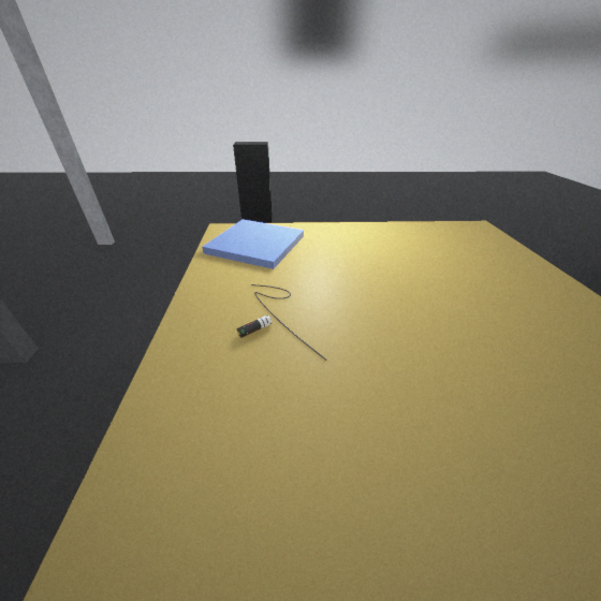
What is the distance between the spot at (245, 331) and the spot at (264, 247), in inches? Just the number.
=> 14
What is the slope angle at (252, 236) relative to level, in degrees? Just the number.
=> 0
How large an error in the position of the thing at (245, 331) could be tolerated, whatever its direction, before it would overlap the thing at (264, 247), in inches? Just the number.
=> 8
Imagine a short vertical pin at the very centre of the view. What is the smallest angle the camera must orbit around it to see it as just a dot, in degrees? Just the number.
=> 53
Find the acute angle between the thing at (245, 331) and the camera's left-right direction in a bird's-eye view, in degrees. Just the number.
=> 37
